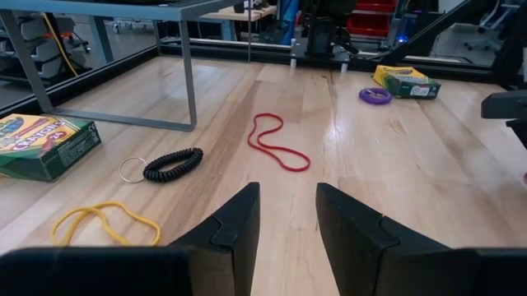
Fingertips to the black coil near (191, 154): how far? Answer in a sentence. The distance separating the black coil near (191, 154) from the fingertips is 190 mm.
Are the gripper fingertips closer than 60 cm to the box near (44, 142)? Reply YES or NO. YES.
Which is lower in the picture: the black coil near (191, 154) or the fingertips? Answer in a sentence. In the picture, the fingertips appear lower than the black coil near (191, 154).
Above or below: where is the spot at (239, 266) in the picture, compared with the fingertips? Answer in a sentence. The spot at (239, 266) appears below the fingertips in the picture.
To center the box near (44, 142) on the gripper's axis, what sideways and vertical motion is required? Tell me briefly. You'd move 217 mm to the left and 22 mm down.
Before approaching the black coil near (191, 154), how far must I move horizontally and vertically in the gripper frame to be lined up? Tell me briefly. Shift 88 mm to the left and 44 mm down.
